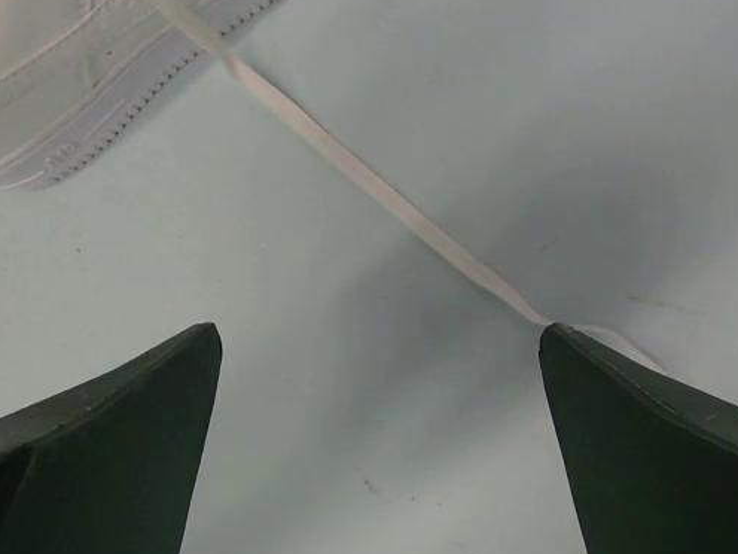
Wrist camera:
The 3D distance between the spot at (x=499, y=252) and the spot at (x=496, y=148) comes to 4.3 cm.
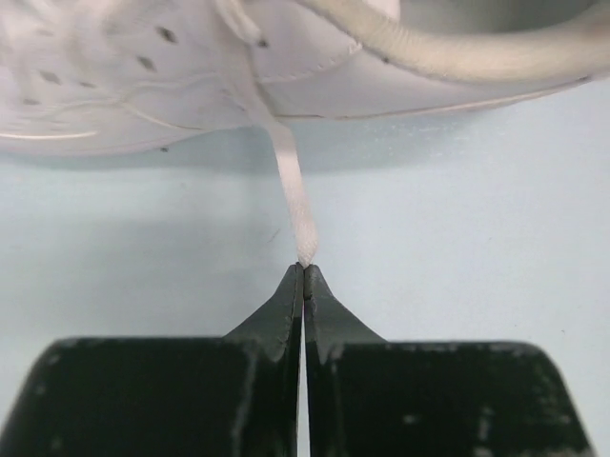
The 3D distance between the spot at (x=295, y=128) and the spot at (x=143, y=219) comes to 9.5 cm.
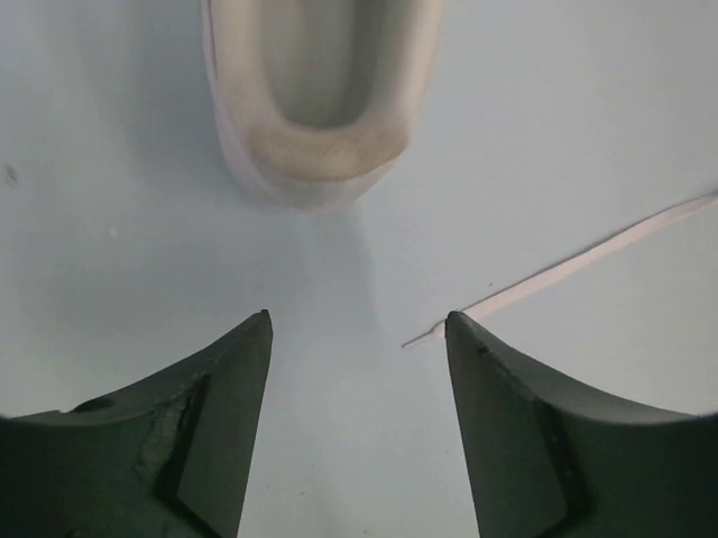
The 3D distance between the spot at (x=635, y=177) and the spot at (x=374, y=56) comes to 18.7 cm.
